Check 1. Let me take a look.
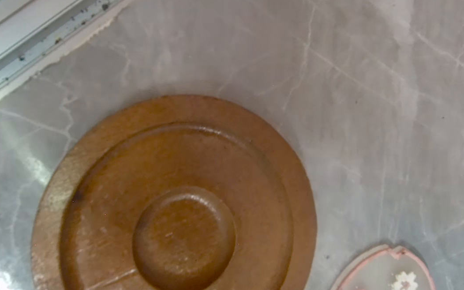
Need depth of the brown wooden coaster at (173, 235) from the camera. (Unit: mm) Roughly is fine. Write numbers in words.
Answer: One hundred eighteen millimetres.
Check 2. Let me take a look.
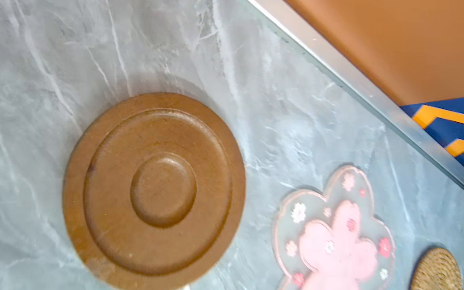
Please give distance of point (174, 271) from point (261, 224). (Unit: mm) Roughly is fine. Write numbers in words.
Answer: Seventy-five millimetres.
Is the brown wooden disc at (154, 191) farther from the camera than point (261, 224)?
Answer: No.
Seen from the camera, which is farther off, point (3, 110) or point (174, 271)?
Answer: Point (174, 271).
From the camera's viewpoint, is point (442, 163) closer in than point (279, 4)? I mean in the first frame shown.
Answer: No.
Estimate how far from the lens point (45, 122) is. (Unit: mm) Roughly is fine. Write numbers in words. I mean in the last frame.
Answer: One hundred fifty millimetres.
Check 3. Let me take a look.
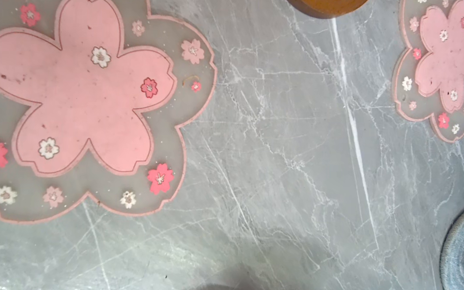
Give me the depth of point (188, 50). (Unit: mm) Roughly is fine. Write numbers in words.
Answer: One hundred ninety-one millimetres.
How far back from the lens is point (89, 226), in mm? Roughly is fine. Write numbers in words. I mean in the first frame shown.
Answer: One hundred six millimetres.
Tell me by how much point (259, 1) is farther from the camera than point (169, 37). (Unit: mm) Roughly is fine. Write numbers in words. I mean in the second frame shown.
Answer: Fifty-six millimetres.
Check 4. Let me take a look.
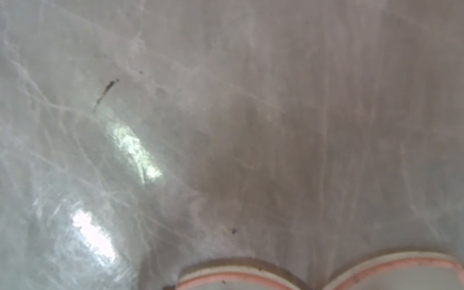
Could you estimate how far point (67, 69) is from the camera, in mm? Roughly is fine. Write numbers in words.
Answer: Eighty-eight millimetres.
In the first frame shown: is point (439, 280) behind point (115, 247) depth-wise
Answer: Yes.
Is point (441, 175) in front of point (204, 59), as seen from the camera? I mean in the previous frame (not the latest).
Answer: No.
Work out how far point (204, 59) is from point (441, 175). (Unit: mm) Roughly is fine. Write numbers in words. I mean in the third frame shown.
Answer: Two hundred seventy-four millimetres.
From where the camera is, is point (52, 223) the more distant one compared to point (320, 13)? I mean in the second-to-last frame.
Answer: No.
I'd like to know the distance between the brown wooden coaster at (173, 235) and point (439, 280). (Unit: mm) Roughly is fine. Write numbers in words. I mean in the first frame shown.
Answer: One hundred forty-six millimetres.
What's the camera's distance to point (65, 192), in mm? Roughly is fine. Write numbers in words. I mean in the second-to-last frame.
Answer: One hundred seventy-one millimetres.
